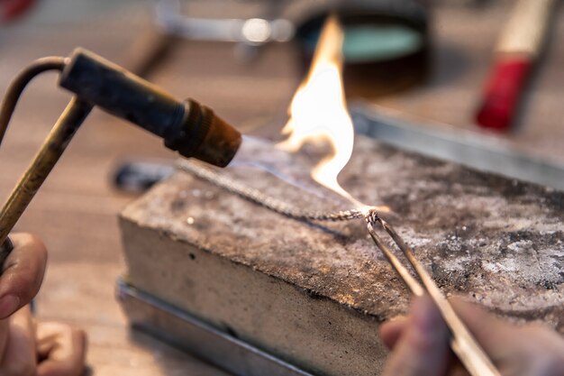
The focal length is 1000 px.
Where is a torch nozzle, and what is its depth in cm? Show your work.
Pixel: (150, 108)
Endpoints: (66, 65), (235, 151)
Size in the image = √((235 - 66)² + (151 - 65)²) = 190 px
Actual size ≈ 7.9 cm
Depth = focal length · actual size / size in the image = 1000 · 7.9 / 190 = 41.6 cm
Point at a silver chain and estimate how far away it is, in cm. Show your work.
Pixel: (264, 197)
Endpoints: (177, 165), (363, 217)
Size in the image = √((363 - 177)² + (217 - 165)²) = 193 px
Actual size ≈ 10.2 cm
Depth = focal length · actual size / size in the image = 1000 · 10.2 / 193 = 52.8 cm
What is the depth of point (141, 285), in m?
0.55
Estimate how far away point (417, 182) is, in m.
0.53
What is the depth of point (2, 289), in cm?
43.9
